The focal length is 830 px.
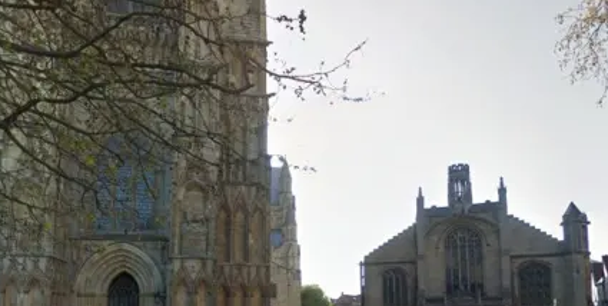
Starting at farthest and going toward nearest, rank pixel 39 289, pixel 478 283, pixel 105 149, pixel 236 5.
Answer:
1. pixel 478 283
2. pixel 236 5
3. pixel 39 289
4. pixel 105 149

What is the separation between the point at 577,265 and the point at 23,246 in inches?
1759

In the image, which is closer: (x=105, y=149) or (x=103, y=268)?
(x=105, y=149)

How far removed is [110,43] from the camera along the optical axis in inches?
338

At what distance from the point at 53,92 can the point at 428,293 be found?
5344 cm

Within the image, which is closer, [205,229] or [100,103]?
[100,103]

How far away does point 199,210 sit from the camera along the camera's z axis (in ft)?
86.1

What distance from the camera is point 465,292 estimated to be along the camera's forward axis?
59.9 metres

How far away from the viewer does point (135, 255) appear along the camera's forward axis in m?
26.3

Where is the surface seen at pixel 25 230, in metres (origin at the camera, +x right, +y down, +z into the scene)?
(-3.54, 0.99, 10.46)

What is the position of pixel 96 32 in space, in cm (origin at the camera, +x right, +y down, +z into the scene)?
(-219, -128, 866)

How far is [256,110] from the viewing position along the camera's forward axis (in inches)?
392

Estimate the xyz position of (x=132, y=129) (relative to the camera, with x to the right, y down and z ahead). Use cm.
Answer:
(-184, -25, 885)

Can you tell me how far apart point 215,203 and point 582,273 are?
129 ft

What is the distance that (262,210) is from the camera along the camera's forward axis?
89.5ft

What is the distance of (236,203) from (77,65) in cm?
1850

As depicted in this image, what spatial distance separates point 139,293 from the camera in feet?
87.0

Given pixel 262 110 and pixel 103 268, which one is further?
pixel 103 268

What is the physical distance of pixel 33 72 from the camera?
830 cm

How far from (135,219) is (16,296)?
51.5 ft

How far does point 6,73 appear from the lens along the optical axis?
800cm

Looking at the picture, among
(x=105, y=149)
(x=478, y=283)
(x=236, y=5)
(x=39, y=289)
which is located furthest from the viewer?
(x=478, y=283)

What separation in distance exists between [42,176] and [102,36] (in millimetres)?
6811
